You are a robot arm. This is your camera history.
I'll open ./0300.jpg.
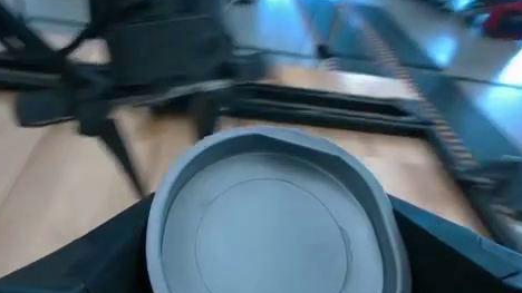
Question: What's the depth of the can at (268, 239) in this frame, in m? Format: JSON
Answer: {"answer_m": 0.09}

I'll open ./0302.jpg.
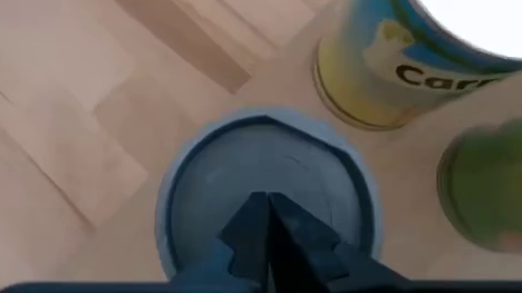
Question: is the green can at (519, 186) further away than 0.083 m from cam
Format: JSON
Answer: {"answer": true}

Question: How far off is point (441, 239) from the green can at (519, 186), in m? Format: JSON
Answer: {"answer_m": 0.06}

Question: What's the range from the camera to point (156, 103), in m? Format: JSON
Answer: {"answer_m": 0.23}

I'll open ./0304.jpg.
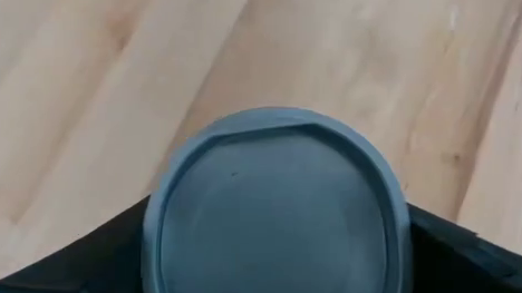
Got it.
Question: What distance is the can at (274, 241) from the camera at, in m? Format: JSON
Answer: {"answer_m": 0.09}

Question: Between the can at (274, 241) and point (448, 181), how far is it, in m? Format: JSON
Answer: {"answer_m": 0.12}

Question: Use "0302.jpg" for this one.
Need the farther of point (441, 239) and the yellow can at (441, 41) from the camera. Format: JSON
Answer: {"answer": "point (441, 239)"}

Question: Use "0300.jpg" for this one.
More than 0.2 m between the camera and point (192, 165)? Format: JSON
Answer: {"answer": false}

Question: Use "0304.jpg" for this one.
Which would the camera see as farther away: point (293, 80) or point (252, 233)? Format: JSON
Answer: {"answer": "point (293, 80)"}

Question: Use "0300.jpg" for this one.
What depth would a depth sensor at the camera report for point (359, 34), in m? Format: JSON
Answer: {"answer_m": 3.24}

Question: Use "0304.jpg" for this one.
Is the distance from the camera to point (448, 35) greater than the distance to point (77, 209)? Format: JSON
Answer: {"answer": true}

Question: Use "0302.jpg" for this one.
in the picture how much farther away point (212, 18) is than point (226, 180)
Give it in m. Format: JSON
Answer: {"answer_m": 0.14}

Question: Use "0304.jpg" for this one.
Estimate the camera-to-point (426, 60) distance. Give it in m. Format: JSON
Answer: {"answer_m": 0.19}

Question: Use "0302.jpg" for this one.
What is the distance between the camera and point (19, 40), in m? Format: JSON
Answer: {"answer_m": 0.23}

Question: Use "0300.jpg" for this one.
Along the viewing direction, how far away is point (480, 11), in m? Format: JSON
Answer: {"answer_m": 3.94}

